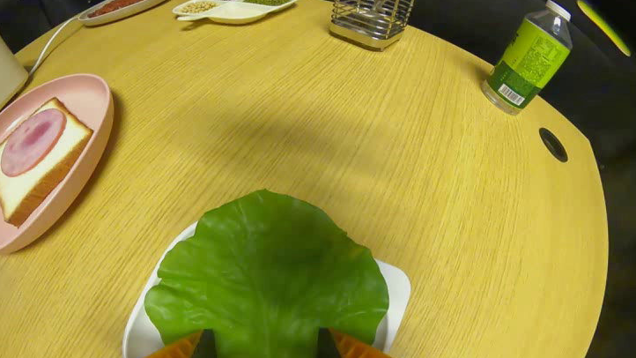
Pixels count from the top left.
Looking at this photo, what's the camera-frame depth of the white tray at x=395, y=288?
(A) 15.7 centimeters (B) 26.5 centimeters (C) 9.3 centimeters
(A)
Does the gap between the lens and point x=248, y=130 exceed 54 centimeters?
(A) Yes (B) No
(B)
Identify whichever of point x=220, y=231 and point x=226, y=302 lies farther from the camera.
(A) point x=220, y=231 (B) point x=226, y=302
(A)
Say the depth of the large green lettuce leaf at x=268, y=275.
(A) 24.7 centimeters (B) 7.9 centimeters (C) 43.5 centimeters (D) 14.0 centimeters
(D)
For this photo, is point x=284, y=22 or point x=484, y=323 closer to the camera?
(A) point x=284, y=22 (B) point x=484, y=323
(B)
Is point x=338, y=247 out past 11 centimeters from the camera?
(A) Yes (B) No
(A)
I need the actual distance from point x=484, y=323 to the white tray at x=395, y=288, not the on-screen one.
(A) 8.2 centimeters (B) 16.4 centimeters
(A)
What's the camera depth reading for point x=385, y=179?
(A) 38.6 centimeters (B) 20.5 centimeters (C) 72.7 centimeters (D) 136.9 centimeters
(B)
